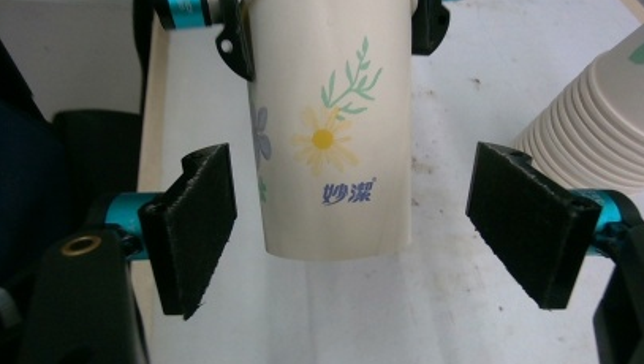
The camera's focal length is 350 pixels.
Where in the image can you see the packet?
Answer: packet not found
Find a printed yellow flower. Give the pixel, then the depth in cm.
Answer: (331, 136), 9.2 centimetres
